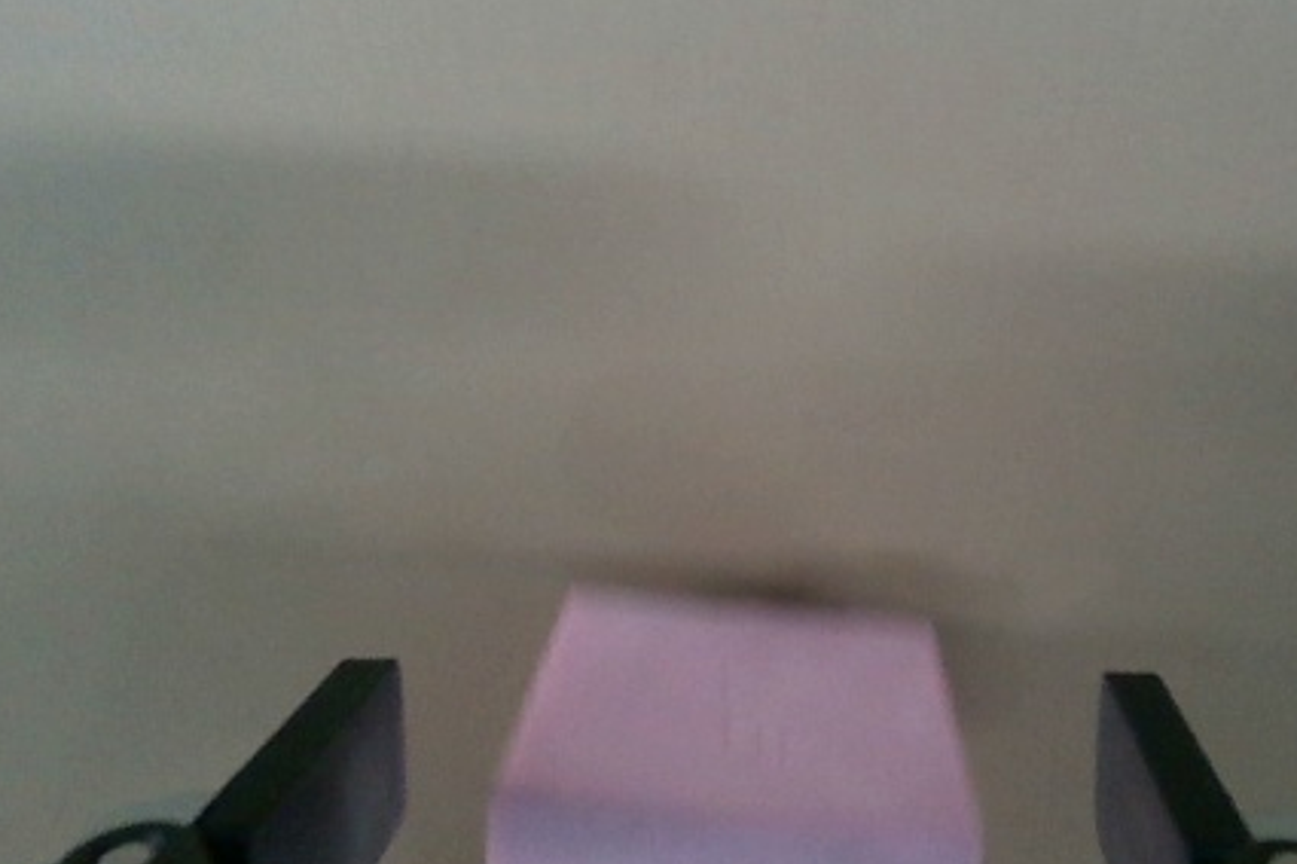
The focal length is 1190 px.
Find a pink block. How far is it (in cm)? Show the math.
Position in the image: (733, 804)
Edges: (495, 795), (971, 795)
Span in the image = 971 - 495 = 476 px
Real span ~ 6.2 cm
Depth = focal length * real span / span in the image = 1190 * 6.2 / 476 = 15.5 cm
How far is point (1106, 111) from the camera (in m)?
0.182
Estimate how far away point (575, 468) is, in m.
0.195
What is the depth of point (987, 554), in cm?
19.9
